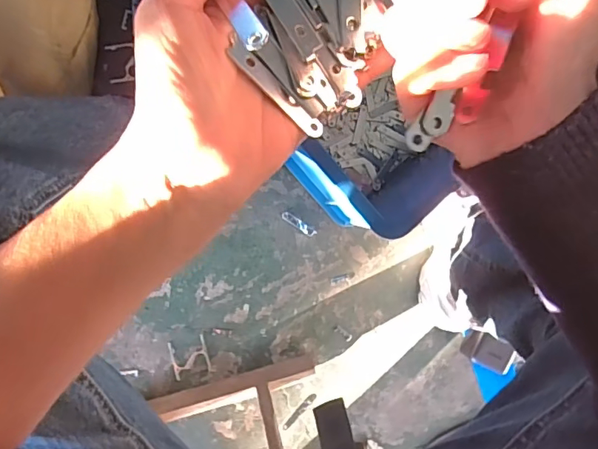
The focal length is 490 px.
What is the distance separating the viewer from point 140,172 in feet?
0.609

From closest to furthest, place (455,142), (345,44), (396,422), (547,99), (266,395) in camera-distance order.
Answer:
(547,99)
(455,142)
(345,44)
(266,395)
(396,422)

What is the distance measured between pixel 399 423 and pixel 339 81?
62.0 cm

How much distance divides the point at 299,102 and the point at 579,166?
0.107 metres

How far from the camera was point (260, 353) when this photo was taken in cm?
68.4

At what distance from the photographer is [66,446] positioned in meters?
0.255

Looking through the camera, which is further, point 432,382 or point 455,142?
point 432,382

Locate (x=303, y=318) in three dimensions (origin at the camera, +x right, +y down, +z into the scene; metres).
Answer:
(0.007, 0.132, 0.690)

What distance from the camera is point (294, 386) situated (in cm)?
69.1

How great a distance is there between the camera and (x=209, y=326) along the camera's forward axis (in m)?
0.674

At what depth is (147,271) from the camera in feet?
0.644

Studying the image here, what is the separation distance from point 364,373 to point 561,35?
61.0 centimetres

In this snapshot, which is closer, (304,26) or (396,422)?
(304,26)

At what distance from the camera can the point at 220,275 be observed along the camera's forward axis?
67.4 cm

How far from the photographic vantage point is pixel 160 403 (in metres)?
0.655

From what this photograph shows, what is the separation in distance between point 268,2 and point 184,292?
52.8cm

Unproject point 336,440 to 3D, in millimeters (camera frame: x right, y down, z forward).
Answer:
(32, 187, 428)

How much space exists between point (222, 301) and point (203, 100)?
0.519 meters

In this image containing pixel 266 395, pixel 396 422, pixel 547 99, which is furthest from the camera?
pixel 396 422

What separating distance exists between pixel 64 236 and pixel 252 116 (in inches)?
3.29

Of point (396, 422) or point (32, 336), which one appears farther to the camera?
point (396, 422)

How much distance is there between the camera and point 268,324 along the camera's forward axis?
684 millimetres

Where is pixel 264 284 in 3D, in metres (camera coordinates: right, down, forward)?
(-0.047, 0.083, 0.682)
